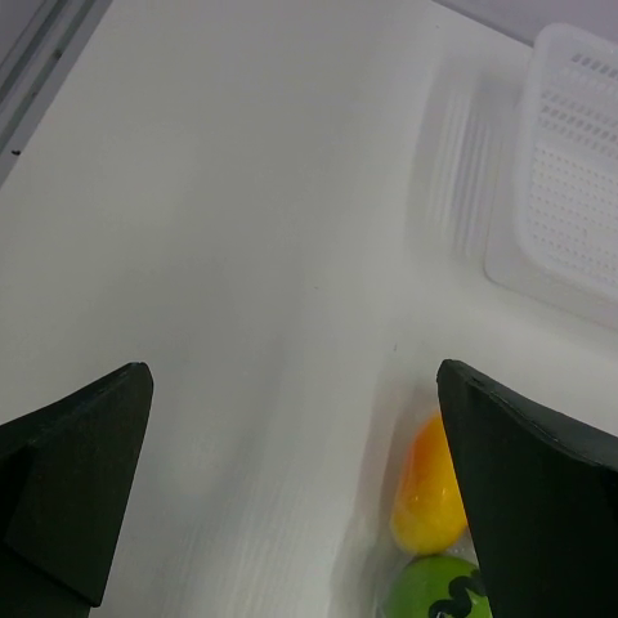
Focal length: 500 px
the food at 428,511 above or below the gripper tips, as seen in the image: below
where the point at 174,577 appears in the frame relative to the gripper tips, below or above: below
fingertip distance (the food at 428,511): 9.9 in
